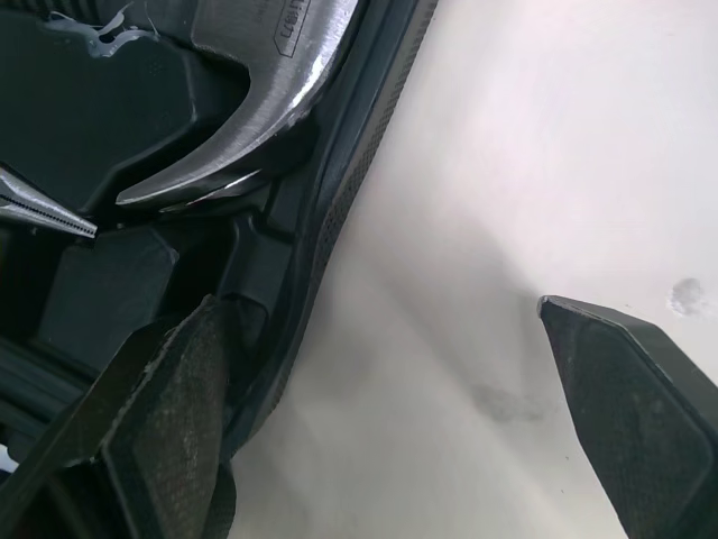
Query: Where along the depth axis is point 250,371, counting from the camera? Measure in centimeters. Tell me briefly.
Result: Depth: 10.5 cm.
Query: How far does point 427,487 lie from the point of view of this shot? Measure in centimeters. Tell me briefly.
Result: Looks like 11.8 cm.
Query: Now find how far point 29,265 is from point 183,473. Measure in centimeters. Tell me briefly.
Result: I'd say 7.0 cm.
